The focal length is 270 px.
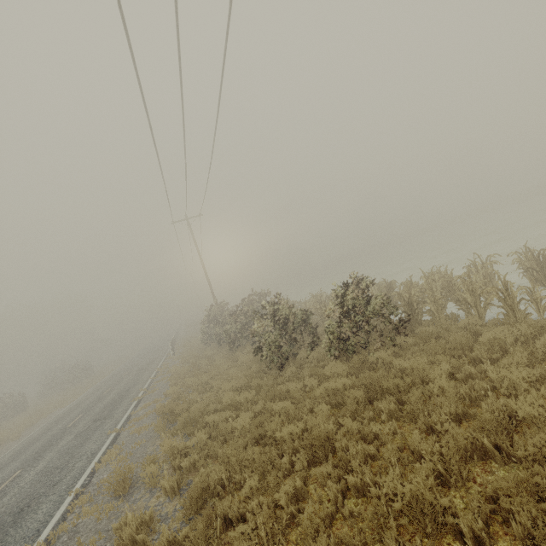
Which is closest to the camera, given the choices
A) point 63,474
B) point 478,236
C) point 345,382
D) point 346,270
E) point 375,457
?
point 375,457

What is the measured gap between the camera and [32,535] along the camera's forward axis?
249 inches

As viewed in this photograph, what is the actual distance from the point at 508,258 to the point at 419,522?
58.9 feet

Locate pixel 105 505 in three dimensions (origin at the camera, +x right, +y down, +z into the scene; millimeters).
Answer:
(-3917, 5432, 6379)

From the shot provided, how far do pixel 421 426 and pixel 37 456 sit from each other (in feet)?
49.8

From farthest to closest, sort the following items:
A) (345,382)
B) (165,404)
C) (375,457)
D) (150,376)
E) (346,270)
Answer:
(346,270) > (150,376) > (165,404) > (345,382) > (375,457)

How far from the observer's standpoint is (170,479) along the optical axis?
6.08 metres

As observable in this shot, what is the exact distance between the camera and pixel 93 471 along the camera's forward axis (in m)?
8.57

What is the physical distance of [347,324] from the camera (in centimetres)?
961

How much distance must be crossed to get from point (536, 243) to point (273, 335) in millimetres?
18463

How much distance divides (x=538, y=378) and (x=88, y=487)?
11.4 meters

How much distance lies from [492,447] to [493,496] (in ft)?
2.22

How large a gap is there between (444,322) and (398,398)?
3679 mm

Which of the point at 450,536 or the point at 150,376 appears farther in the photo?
the point at 150,376

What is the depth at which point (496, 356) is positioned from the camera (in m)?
6.46

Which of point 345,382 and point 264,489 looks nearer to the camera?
point 264,489

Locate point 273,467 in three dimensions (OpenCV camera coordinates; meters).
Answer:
(0.01, 4.23, 5.95)

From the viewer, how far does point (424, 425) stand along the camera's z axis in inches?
201

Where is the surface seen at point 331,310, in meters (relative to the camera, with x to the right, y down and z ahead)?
(2.13, 1.35, 9.95)

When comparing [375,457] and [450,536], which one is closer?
[450,536]

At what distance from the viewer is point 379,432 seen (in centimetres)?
540
